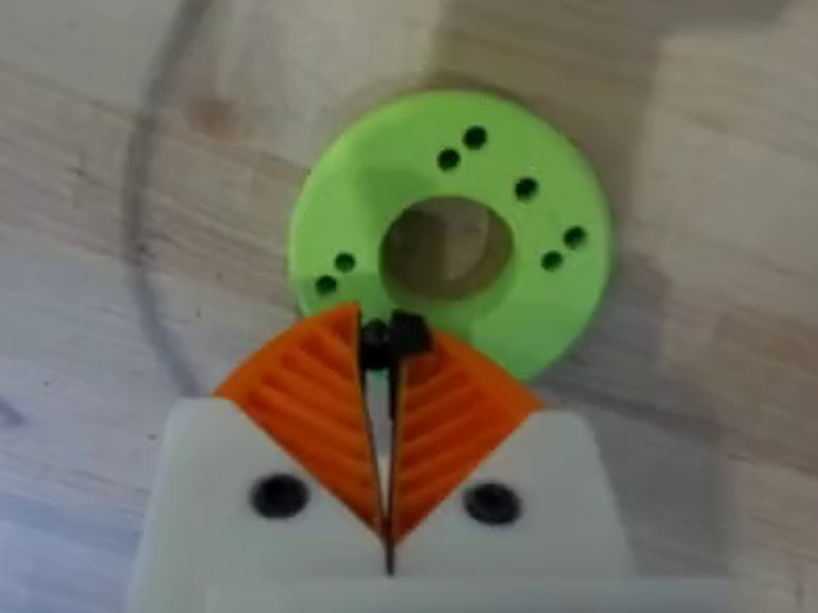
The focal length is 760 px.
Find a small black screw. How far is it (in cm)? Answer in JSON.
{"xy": [280, 495], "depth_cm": 14.6}
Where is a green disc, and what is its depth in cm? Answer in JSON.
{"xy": [447, 144], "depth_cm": 20.8}
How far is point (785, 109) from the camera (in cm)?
20.7
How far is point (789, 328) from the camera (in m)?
0.232
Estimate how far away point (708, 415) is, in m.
0.245
